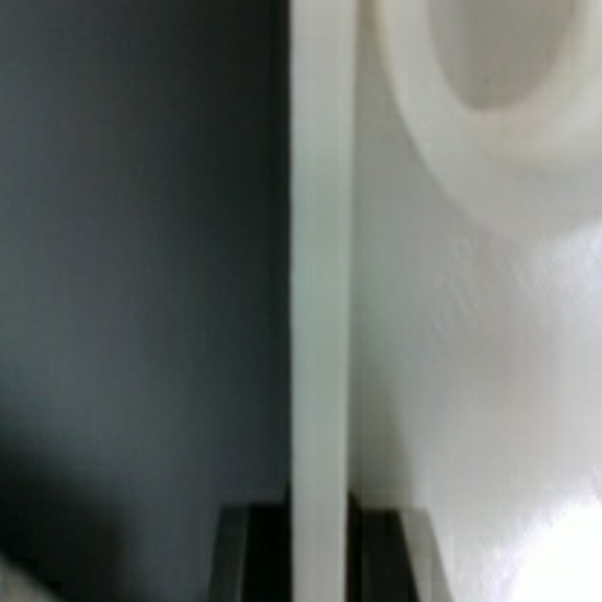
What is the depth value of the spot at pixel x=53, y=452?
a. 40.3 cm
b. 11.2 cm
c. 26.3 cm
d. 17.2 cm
b.
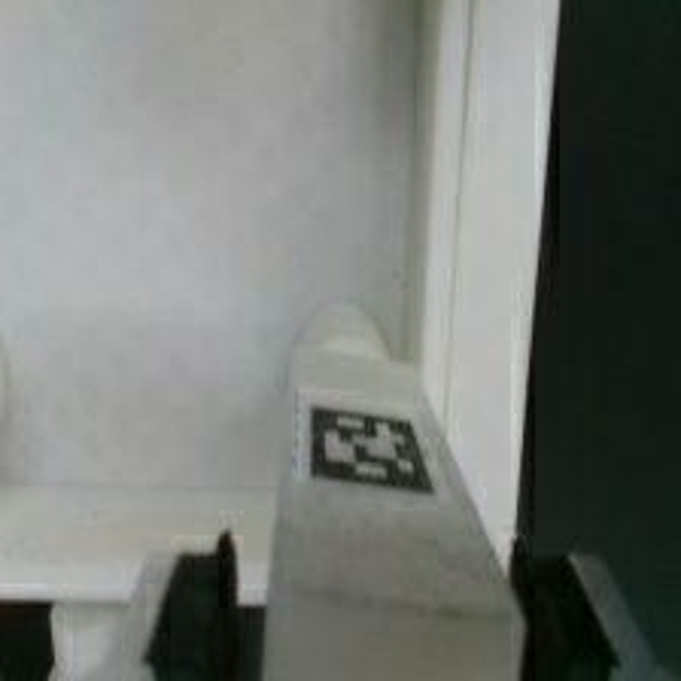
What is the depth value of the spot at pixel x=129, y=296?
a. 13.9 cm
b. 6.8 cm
a.
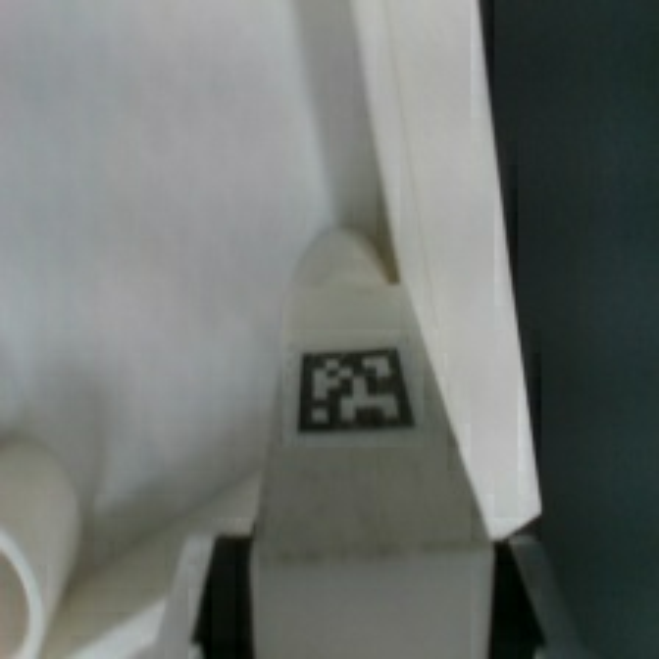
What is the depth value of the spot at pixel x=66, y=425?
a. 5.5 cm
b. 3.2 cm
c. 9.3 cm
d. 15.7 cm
d.
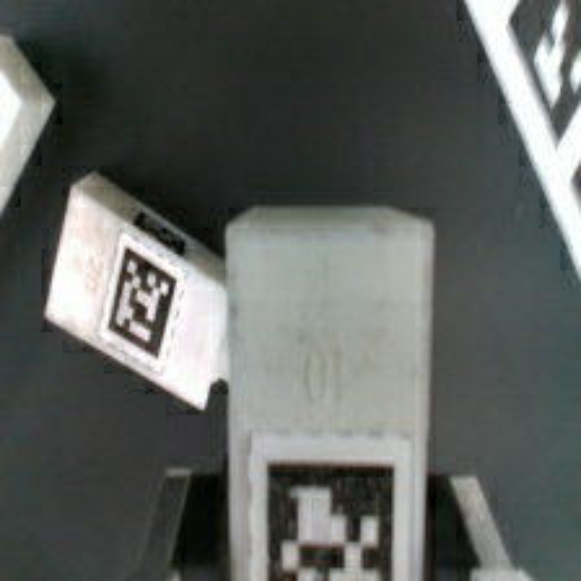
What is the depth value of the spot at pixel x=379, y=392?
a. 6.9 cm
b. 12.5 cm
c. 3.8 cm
a.
